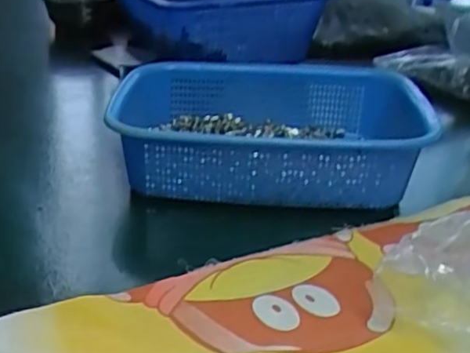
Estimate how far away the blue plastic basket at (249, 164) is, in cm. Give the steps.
Endpoints: (104, 122), (439, 135)
True size ≈ 31.9 cm
Size in pixels = √((439 − 104)² + (135 − 122)²) = 335 px
Focal length ≈ 610 px
Distance from the camera = focal length × true size / size in pixels = 610 × 31.9 / 335 = 58.1 cm
